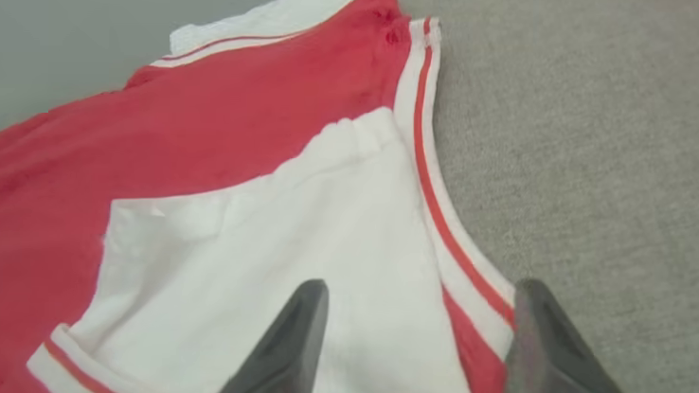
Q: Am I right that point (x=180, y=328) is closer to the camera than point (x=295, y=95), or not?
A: Yes.
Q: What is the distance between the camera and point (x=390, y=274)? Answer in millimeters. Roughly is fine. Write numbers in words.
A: One hundred thirty-nine millimetres.
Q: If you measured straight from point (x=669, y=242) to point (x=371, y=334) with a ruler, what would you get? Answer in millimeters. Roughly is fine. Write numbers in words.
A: Eighty-eight millimetres.
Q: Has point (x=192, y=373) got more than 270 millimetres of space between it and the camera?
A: No.
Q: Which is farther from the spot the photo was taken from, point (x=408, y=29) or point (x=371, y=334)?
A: Point (x=408, y=29).
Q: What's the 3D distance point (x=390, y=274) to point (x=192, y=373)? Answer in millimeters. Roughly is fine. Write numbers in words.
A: Sixty-six millimetres.
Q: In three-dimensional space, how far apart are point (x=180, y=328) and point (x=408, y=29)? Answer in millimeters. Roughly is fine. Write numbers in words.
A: One hundred sixty-one millimetres.
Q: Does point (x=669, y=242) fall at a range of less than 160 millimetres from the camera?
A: Yes.
